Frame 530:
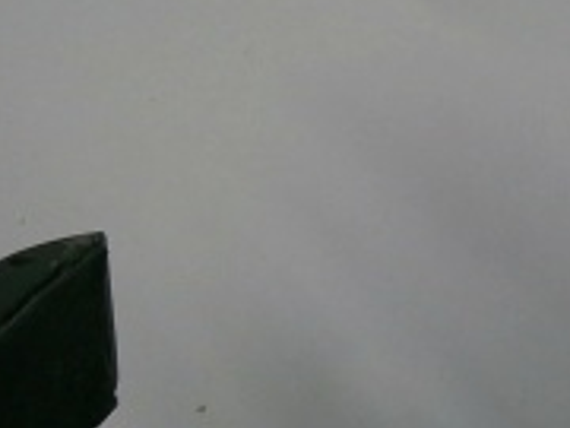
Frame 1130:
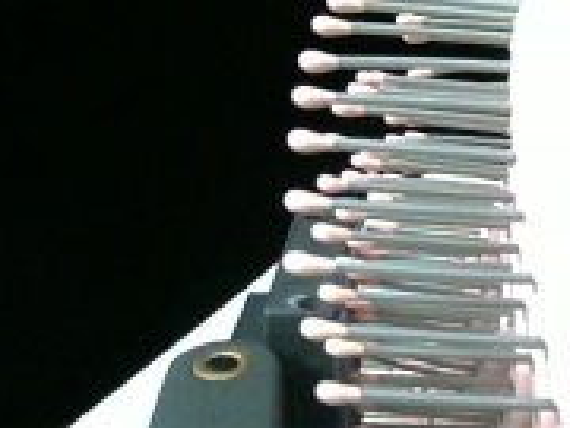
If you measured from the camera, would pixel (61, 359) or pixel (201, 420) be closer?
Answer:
pixel (201, 420)
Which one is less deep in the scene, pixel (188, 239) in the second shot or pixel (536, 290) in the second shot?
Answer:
pixel (536, 290) in the second shot
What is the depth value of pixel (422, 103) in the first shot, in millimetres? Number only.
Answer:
189
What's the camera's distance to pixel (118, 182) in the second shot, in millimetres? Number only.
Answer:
1061
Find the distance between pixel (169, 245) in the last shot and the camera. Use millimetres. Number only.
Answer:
1117
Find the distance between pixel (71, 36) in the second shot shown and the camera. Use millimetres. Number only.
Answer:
983
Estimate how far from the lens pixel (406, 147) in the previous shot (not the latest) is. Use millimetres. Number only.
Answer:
182
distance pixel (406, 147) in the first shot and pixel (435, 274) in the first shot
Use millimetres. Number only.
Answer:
39
